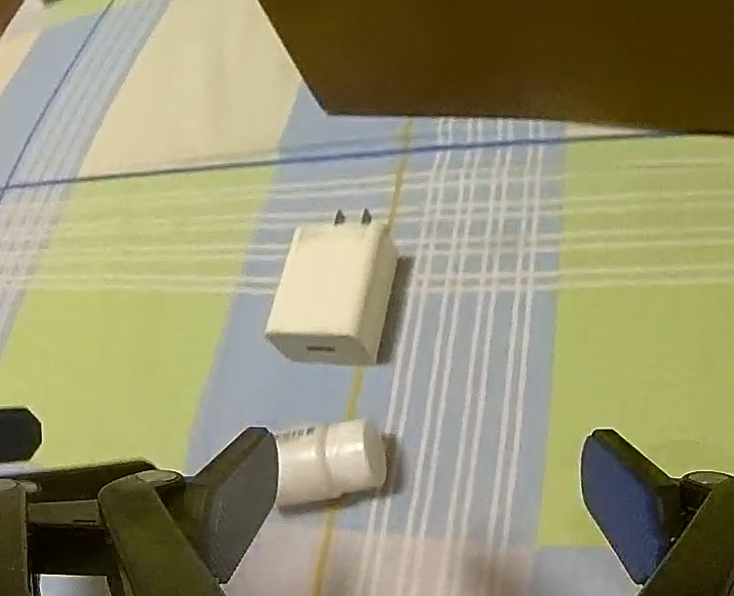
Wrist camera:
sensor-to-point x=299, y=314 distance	0.281 meters
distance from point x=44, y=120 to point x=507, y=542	0.421 meters
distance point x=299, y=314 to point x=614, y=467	0.182 meters
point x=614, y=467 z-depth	0.113 meters
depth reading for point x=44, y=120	0.473 meters
